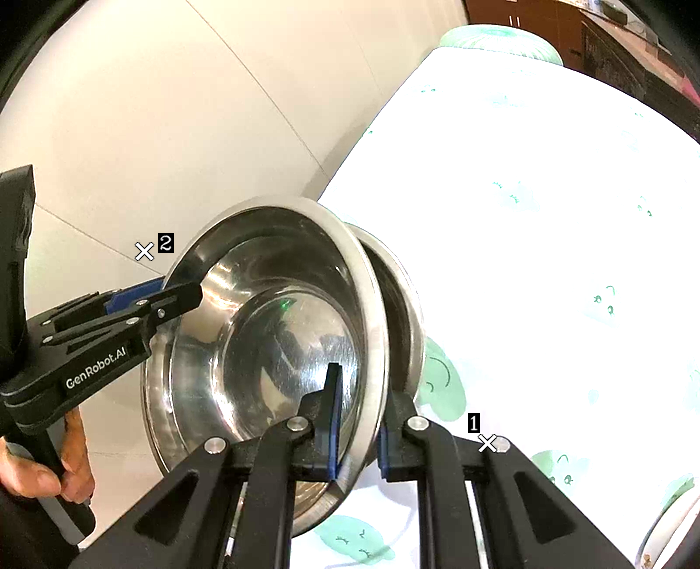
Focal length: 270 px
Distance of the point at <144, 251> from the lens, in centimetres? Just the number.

32.4

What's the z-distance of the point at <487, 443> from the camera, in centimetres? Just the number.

6.4

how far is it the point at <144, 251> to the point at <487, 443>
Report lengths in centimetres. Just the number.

46.4

